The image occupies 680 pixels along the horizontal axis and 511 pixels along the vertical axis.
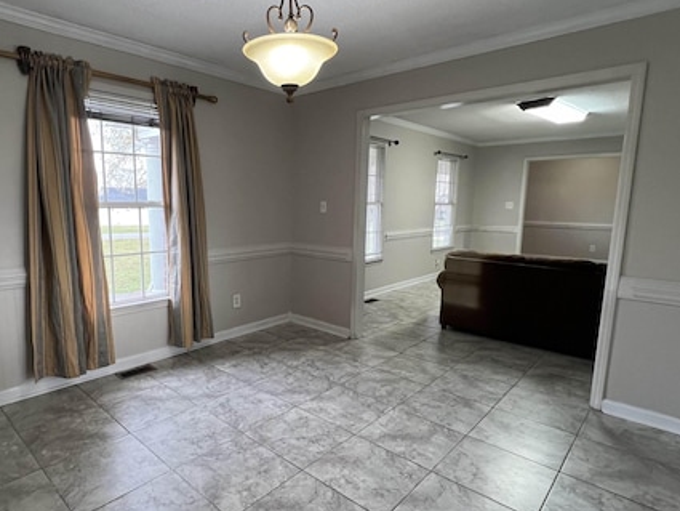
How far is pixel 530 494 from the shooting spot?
205cm

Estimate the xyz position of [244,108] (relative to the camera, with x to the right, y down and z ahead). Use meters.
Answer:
(-0.94, -1.39, 3.83)

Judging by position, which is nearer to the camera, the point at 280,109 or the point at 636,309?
the point at 636,309

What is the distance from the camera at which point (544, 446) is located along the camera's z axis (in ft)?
8.10

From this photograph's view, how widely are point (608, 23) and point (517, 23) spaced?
496 mm

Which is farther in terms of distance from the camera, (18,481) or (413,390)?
(413,390)

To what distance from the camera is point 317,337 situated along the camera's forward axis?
412 cm

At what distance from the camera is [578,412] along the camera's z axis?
9.54ft

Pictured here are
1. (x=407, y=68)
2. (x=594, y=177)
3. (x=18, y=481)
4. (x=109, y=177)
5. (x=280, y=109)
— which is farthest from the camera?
(x=594, y=177)

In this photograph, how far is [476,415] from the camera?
274 cm

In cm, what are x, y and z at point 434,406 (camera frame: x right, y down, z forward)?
(60, 100, 284)

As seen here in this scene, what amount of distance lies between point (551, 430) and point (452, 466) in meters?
0.82

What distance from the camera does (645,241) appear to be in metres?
2.81

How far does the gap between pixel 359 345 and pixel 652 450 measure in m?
2.11

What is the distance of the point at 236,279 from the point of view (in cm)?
393

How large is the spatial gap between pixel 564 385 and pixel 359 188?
228cm

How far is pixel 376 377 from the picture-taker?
3.24 metres

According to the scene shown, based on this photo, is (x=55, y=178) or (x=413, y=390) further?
(x=413, y=390)

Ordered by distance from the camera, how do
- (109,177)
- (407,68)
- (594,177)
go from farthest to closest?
1. (594,177)
2. (407,68)
3. (109,177)

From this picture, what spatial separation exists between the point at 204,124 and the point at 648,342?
141 inches

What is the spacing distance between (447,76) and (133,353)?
334cm

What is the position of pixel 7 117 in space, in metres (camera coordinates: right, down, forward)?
(-2.10, -0.87, 2.32)

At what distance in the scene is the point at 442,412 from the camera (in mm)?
2754
